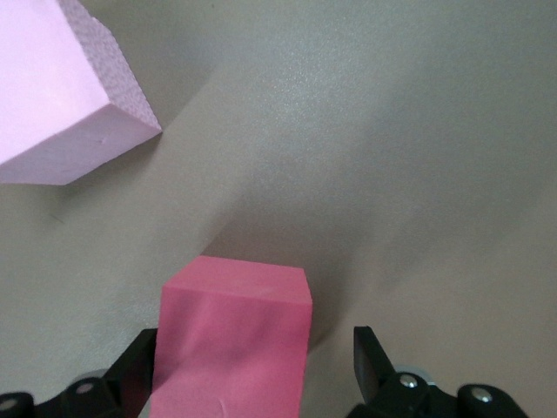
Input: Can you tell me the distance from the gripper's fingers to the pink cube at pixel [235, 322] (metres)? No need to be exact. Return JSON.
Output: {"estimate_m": 0.04}
